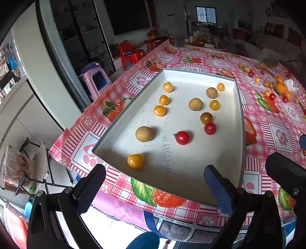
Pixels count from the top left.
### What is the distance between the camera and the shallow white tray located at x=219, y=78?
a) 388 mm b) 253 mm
b

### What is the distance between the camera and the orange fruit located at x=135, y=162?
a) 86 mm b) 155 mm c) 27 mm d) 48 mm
b

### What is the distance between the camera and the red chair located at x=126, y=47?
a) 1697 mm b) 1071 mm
a

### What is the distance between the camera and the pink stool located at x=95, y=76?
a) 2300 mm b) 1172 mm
b

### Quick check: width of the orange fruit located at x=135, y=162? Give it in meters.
0.024 m

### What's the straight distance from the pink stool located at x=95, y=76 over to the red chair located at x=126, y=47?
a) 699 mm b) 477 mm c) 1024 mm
c

